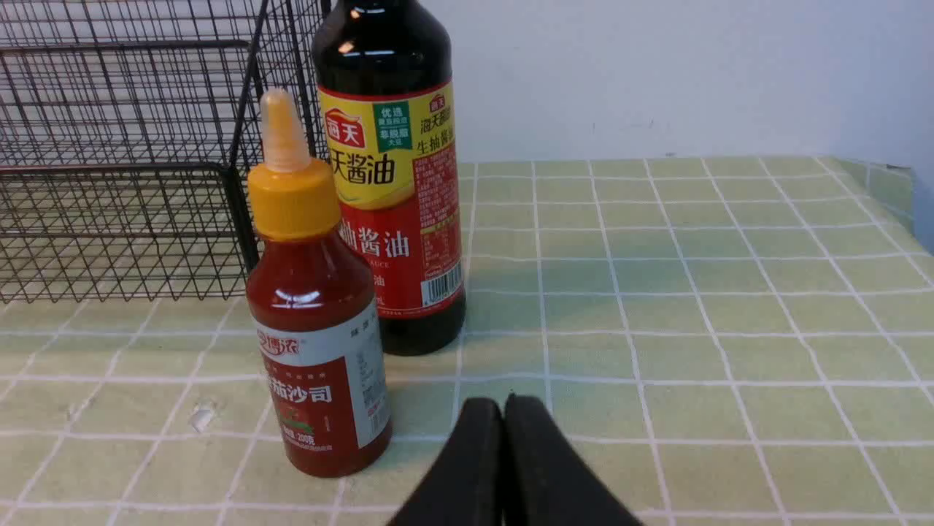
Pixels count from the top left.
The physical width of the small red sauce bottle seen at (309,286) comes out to 0.048 m.
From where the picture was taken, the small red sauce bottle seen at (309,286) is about 0.250 m away.
